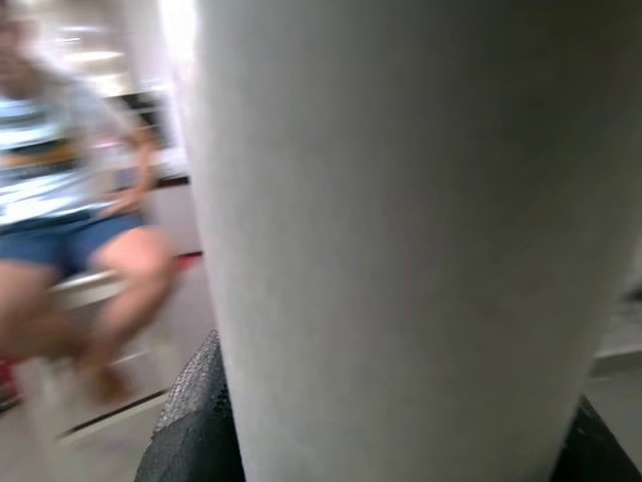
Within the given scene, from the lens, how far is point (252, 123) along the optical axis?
43mm

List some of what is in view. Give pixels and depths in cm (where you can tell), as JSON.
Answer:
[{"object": "leg", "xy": [402, 231], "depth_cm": 4.2}, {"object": "blurred seated person", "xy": [69, 201]}]

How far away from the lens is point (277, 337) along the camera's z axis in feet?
0.172

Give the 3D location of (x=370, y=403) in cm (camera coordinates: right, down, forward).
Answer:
(0.6, 2.1, 5.2)

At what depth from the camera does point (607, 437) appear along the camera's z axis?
0.063 m

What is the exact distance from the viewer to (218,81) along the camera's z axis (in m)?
0.043

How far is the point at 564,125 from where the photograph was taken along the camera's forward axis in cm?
3.9

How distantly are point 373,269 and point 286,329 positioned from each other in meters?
0.015

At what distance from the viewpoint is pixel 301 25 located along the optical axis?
3.7 centimetres

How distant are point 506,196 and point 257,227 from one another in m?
0.027

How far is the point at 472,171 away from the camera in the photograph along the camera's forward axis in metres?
0.040

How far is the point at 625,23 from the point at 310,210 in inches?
1.38

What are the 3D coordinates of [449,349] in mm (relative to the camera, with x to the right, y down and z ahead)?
(15, 13, 48)

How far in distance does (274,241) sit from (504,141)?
0.026m

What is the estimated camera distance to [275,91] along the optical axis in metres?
0.040
